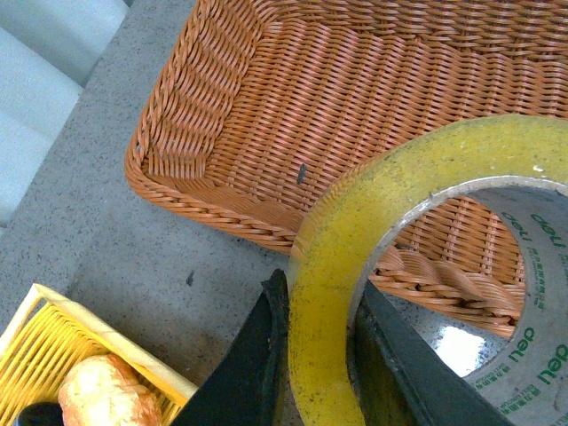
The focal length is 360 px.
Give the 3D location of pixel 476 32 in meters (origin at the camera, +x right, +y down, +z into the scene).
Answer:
(0.146, -0.141, 0.266)

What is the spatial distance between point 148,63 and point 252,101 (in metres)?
0.15

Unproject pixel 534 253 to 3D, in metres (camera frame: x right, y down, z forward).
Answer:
(0.087, 0.012, 0.121)

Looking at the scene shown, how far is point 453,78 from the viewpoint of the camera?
273 millimetres

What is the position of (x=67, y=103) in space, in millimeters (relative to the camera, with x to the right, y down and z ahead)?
(-230, -122, 373)

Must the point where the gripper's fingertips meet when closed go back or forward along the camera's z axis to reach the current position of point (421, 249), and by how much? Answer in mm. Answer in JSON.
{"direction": "forward", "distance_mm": 142}

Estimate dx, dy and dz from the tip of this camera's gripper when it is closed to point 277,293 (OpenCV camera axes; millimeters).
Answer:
(-12, 0, -17)

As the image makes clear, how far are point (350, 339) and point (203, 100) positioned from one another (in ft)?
0.85

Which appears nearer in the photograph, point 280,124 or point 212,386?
point 212,386

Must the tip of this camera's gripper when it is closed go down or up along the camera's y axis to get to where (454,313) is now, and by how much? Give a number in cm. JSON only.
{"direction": "down", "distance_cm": 3.1}

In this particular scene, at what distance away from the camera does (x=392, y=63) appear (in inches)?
11.33

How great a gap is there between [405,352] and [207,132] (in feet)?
0.88

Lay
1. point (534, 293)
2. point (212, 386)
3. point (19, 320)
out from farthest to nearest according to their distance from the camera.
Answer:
point (19, 320), point (534, 293), point (212, 386)

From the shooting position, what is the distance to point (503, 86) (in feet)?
0.86

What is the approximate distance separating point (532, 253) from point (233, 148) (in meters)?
0.23

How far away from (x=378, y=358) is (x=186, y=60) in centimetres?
27.2

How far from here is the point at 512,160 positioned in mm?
82

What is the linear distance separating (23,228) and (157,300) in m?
0.17

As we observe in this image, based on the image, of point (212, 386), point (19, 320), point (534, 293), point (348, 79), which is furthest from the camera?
point (348, 79)

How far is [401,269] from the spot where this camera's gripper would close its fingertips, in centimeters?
12.3

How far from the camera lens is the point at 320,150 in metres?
0.28

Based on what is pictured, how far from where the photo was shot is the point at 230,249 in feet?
0.96

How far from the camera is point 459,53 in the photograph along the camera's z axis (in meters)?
0.28

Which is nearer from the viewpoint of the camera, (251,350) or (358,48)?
(251,350)

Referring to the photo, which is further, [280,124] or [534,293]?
[280,124]

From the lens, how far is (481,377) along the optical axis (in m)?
0.13

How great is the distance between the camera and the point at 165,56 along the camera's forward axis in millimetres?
369
